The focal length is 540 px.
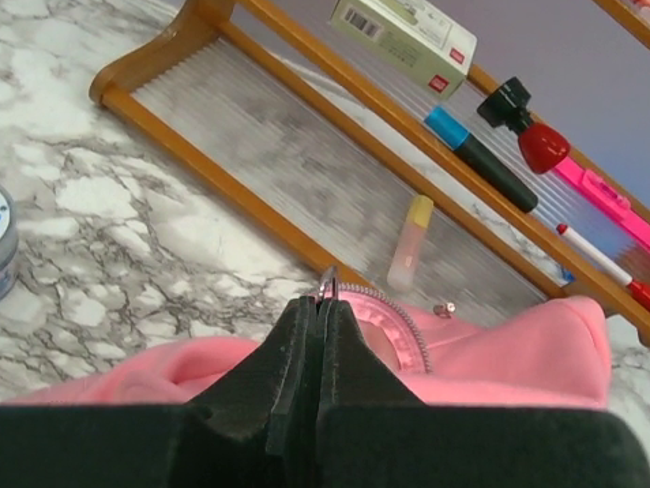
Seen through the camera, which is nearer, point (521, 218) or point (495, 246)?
point (521, 218)

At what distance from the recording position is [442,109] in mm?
396

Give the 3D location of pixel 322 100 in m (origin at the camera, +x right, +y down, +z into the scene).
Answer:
(-0.003, -0.157, 0.584)

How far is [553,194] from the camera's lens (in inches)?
16.98

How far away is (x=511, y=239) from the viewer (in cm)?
63.4

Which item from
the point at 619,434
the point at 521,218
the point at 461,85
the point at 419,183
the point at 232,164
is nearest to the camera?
the point at 619,434

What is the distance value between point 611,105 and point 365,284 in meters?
0.385

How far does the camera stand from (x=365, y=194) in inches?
22.07

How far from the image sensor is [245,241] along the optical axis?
469mm

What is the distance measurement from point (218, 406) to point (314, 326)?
0.146 feet

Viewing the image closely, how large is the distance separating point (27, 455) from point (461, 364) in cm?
39.0

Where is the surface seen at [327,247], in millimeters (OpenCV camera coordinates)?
(3, 3, 504)

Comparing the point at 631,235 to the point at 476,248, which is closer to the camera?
the point at 631,235

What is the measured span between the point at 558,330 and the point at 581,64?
343 mm

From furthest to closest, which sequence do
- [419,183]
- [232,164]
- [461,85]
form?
[419,183] > [232,164] > [461,85]

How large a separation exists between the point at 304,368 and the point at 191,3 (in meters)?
0.478

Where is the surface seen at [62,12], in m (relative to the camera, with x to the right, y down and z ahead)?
(-0.248, -0.218, 0.511)

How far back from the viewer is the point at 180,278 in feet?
1.395

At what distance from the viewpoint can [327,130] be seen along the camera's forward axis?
0.585m

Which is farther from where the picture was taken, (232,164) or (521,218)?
(232,164)

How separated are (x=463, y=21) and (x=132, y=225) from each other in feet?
1.284

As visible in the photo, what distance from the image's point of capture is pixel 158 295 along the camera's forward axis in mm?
411

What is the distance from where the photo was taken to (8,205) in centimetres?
32.5
